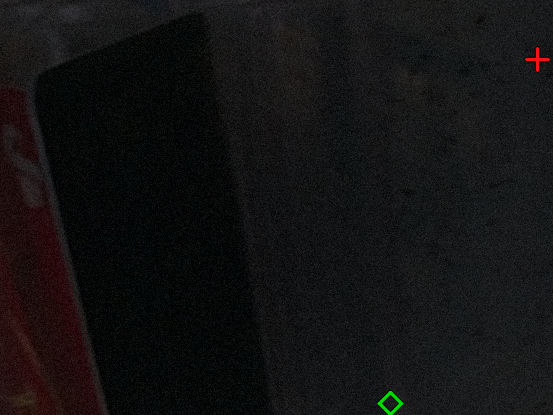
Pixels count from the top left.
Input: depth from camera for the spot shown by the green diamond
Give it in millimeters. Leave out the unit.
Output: 166
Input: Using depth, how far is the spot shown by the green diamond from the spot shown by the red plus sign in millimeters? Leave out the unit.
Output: 72
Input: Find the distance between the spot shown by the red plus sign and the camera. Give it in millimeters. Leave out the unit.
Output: 144
